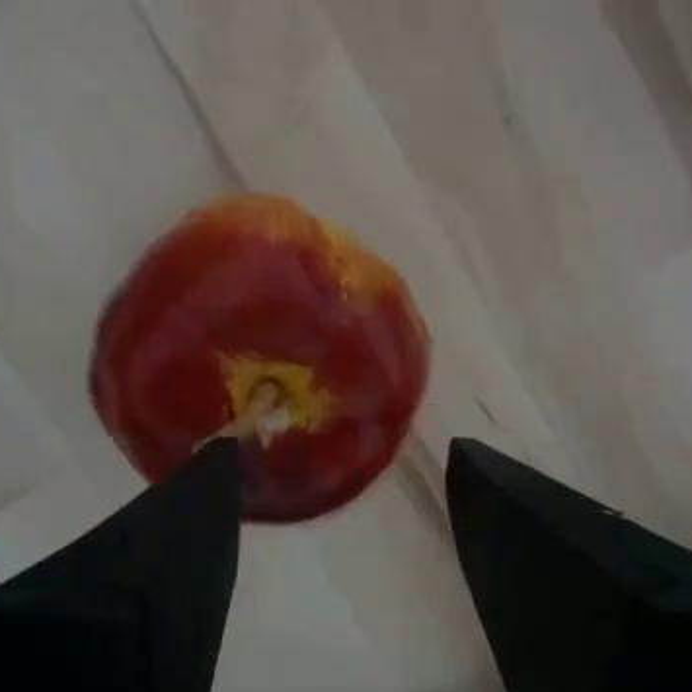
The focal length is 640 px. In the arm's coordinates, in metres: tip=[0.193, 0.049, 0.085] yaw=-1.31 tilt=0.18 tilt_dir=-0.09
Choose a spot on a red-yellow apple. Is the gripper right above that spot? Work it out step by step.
Red-yellow apple: pixel (258, 351)
Spot straight below the gripper: (338, 428)
Gap right in the picture ≈ -0.016 m
Gap up in the picture ≈ 0.016 m
Picture right, in the arm's axes = (cos(yaw), sin(yaw)) = (cos(-1.31), sin(-1.31)) = (0.258, -0.966)
Picture up, in the arm's axes = (-sin(yaw), cos(yaw)) = (0.966, 0.258)
Move = gap right · picture right + gap up · picture up = -0.016 · (0.258, -0.966) + 0.016 · (0.966, 0.258) = (0.011, 0.020) m
Goal = tip + move = (0.193, 0.049) + (0.011, 0.020) = (0.204, 0.069) m
Distance to move = √(0.011² + 0.020²) = 0.023 m
Lined up (within 0.02 m)? 0.023 ≥ 0.02, so no
